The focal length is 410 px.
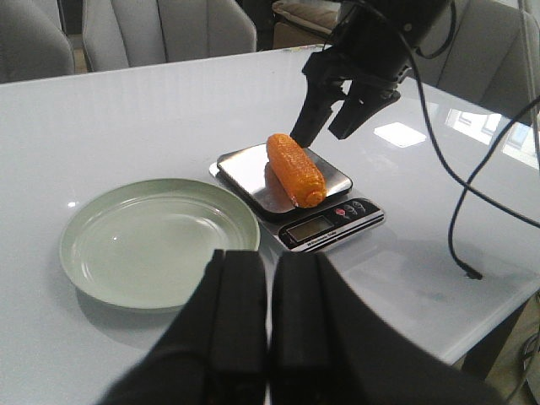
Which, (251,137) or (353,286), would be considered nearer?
(353,286)

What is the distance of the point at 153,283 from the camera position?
0.40 metres

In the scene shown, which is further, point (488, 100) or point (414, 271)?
point (488, 100)

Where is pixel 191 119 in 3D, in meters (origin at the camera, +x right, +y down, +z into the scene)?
(-0.137, -0.111, 0.714)

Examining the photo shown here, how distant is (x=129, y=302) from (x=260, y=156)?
25.6 cm

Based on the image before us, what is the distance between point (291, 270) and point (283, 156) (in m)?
0.39

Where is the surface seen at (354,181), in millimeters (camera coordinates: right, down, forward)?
(121, -3, 597)

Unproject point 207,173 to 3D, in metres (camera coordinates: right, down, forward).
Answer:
(-0.088, -0.014, 0.580)

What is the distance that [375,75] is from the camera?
377 millimetres

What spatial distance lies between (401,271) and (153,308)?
0.868 feet

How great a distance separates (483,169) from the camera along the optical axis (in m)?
0.67

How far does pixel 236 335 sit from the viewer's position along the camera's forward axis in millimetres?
79

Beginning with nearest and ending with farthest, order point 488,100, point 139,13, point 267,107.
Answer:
point 267,107, point 488,100, point 139,13

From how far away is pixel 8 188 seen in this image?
1.685ft

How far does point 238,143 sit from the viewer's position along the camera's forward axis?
2.157 ft

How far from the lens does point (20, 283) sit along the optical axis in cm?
39.4

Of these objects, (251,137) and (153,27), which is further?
(153,27)

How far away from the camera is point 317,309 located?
0.09m

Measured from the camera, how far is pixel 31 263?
415 millimetres

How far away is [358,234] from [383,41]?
0.21m

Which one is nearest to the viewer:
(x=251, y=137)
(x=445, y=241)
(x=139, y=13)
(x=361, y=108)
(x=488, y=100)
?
(x=361, y=108)

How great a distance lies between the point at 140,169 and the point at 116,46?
0.64m

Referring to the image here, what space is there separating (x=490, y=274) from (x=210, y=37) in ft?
3.31
